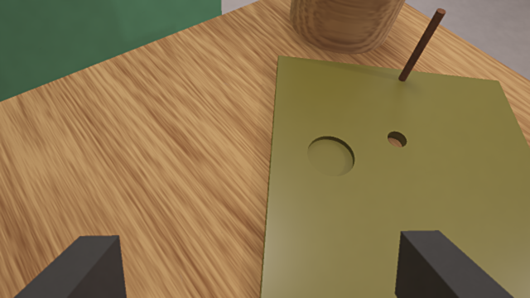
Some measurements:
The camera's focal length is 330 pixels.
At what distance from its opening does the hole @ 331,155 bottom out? 4 mm
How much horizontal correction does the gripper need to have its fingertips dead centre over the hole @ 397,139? 158 mm
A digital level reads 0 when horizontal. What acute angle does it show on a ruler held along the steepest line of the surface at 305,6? 89°
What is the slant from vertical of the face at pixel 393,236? 90°
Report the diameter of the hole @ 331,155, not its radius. 34 mm
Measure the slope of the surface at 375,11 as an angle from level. 89°
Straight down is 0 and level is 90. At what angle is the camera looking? 34°
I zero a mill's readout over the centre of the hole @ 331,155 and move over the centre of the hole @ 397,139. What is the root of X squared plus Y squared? 55 mm
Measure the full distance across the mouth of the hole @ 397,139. 15 mm
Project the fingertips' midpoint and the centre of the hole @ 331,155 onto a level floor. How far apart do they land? 113 mm
